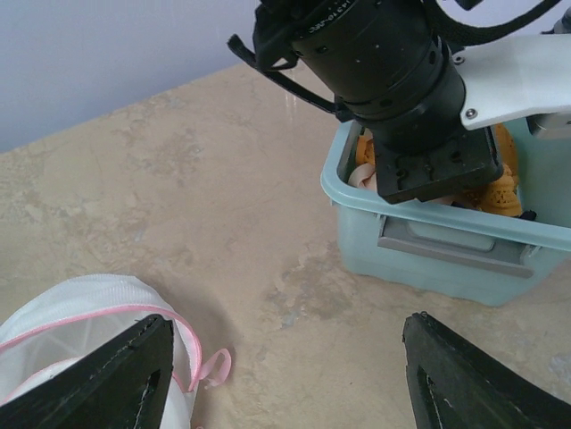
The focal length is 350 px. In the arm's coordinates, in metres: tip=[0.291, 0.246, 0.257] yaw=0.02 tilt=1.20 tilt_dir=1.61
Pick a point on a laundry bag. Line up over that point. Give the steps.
Laundry bag: at (78, 315)
Spot straight below the gripper: below the picture
Gap right in the picture ≈ -0.171 m
Gap up in the picture ≈ 0.083 m
Picture right, in the arm's axes = (cos(yaw), sin(yaw)) = (cos(0.02), sin(0.02)) = (1.000, 0.020)
Picture up, in the arm's axes = (-sin(yaw), cos(yaw)) = (-0.020, 1.000)
Move = gap right × picture right + gap up × picture up = -0.171 × (1.000, 0.020) + 0.083 × (-0.020, 1.000) = (-0.173, 0.080) m
New position = tip + move = (0.291, 0.246) + (-0.173, 0.080) = (0.118, 0.326) m
Length of the move = √((-0.173)² + 0.080²) = 0.191 m
Lined up before the move (within 0.02 m)? 0.191 ≥ 0.02, so no
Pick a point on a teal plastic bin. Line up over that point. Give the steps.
Teal plastic bin: at (486, 258)
Spot straight below the gripper: below the picture
Gap right in the picture ≈ 0.135 m
Gap up in the picture ≈ 0.103 m
Picture right, in the arm's axes = (cos(yaw), sin(yaw)) = (cos(0.02), sin(0.02)) = (1.000, 0.020)
Picture up, in the arm's axes = (-sin(yaw), cos(yaw)) = (-0.020, 1.000)
Move = gap right × picture right + gap up × picture up = 0.135 × (1.000, 0.020) + 0.103 × (-0.020, 1.000) = (0.133, 0.106) m
New position = tip + move = (0.291, 0.246) + (0.133, 0.106) = (0.424, 0.352) m
Length of the move = √(0.133² + 0.106²) = 0.170 m
Lined up before the move (within 0.02 m)? 0.170 ≥ 0.02, so no
